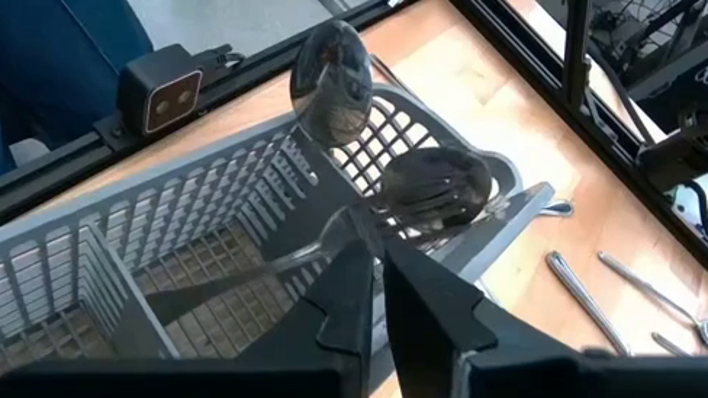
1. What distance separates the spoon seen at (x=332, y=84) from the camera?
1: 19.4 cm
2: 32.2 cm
1: 19.4 cm
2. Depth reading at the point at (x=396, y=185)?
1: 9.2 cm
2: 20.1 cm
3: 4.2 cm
2: 20.1 cm
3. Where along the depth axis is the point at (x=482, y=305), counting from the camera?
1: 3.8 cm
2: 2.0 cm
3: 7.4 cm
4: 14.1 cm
3: 7.4 cm
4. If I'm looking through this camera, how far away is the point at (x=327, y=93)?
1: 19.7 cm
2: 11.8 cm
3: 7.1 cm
1: 19.7 cm
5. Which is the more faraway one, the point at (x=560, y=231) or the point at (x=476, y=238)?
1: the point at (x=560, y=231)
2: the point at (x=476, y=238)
1: the point at (x=560, y=231)
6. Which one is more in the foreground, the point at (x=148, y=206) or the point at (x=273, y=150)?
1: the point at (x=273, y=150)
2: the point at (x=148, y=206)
2: the point at (x=148, y=206)
